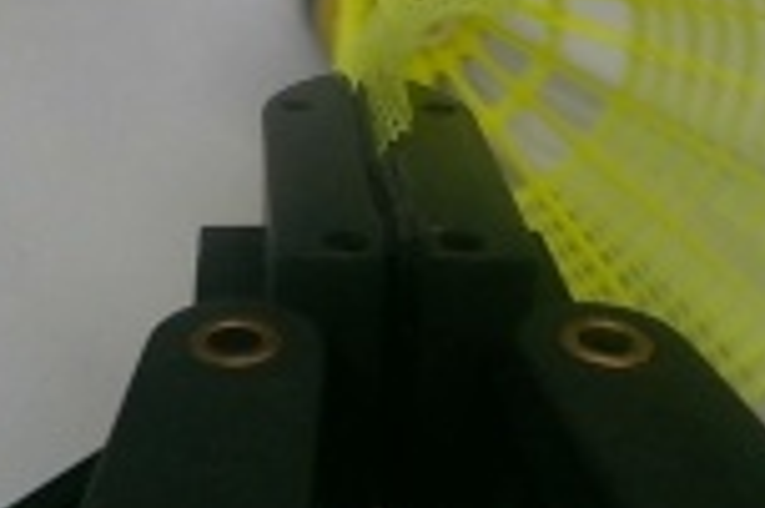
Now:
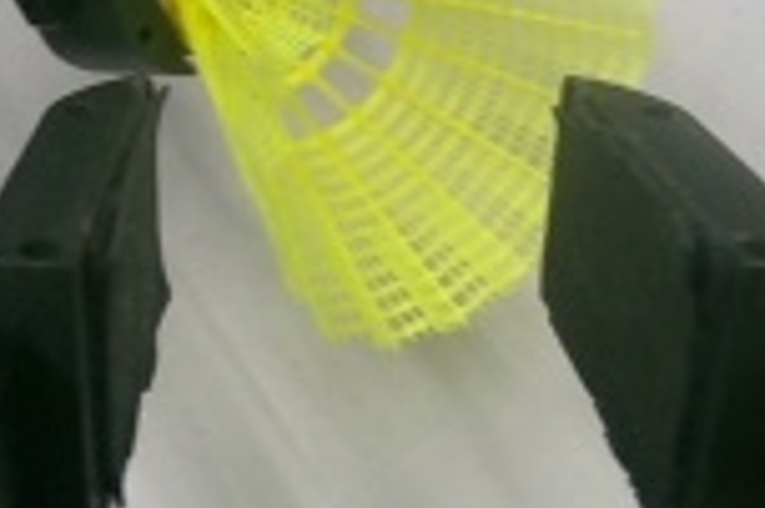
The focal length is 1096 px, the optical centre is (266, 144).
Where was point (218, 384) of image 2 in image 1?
out of view
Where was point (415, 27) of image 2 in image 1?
moved
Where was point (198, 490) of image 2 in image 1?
out of view
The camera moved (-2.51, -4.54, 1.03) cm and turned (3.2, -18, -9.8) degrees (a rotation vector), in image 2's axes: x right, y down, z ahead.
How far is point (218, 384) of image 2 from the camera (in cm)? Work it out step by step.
Match in image 1: out of view, so can't triangulate
Depth ≈ 18.0 cm
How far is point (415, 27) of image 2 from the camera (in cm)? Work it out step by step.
Match in image 1: it moved, so can't triangulate
Depth ≈ 16.1 cm
